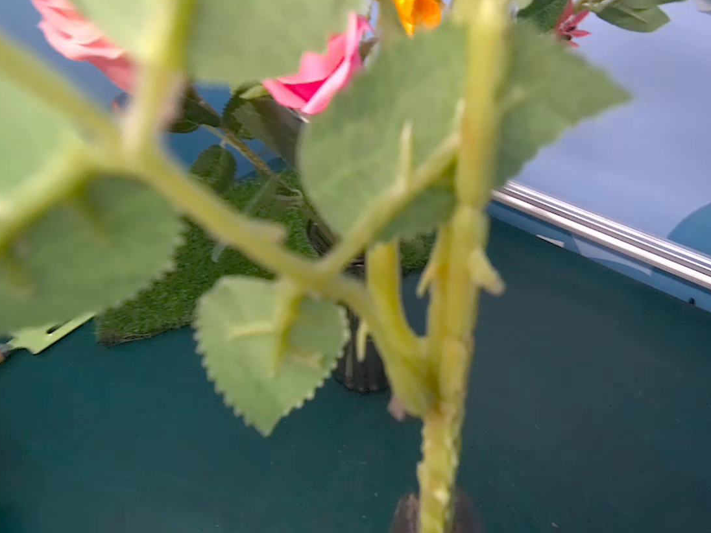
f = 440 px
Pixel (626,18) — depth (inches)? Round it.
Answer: 10 inches
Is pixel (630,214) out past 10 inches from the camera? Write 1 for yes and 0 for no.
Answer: 1
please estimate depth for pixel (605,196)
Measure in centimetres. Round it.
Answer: 60 centimetres
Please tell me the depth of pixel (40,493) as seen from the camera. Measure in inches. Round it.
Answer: 20 inches
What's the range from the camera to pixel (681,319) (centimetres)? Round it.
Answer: 59 centimetres
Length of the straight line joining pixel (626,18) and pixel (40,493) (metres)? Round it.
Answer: 0.67 metres
